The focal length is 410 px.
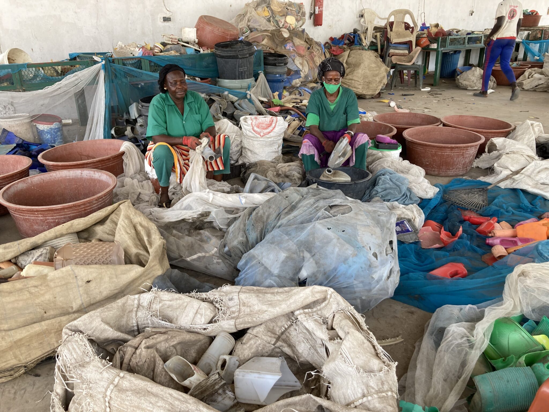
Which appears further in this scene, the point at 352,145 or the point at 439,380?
the point at 352,145

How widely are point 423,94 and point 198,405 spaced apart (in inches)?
331

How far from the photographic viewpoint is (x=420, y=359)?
5.66ft

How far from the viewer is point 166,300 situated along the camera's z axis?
181cm

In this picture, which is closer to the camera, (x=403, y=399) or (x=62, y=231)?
(x=403, y=399)

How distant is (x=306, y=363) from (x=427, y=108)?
636 cm

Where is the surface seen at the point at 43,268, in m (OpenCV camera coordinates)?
(-1.15, 0.31, 2.03)

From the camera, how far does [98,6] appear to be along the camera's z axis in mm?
6047

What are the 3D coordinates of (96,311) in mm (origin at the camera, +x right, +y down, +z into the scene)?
(-744, 440, 1696)

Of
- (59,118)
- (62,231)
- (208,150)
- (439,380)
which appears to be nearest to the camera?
(439,380)

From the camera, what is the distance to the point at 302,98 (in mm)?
6684

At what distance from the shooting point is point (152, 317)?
5.81 feet

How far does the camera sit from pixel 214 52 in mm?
5629

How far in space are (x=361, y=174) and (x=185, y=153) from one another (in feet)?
4.80

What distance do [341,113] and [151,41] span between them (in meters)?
4.40

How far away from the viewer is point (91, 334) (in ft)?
5.39

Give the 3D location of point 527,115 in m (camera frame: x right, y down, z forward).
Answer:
(4.01, -1.44, 6.44)

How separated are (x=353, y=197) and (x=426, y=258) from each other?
702 mm

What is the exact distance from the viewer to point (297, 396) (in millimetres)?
1341

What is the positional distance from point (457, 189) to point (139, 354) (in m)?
3.01

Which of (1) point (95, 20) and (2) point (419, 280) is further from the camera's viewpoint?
(1) point (95, 20)

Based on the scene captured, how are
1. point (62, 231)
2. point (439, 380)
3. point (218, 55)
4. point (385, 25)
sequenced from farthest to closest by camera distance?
1. point (385, 25)
2. point (218, 55)
3. point (62, 231)
4. point (439, 380)

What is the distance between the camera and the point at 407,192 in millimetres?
3219
